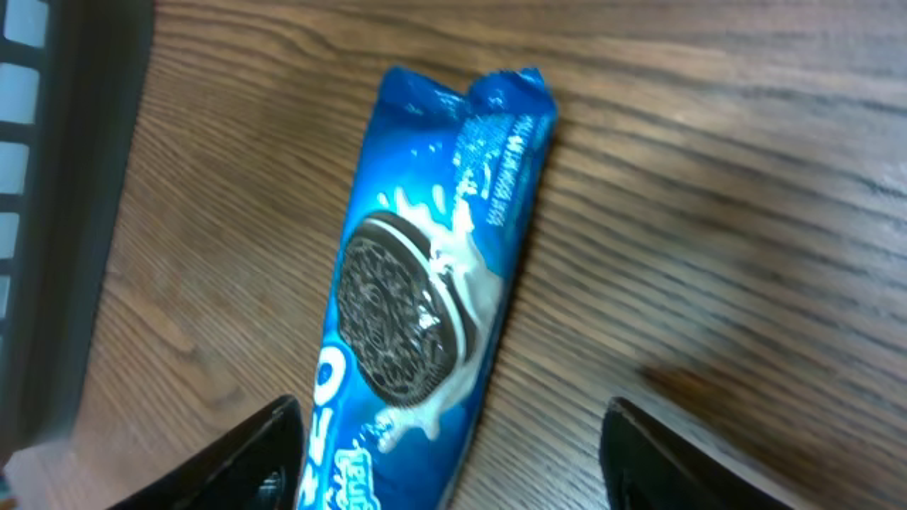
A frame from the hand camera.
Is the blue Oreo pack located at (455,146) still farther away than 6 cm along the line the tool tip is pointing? no
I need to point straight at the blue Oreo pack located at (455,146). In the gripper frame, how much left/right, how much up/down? right by 0.1 cm, up by 4.8 cm
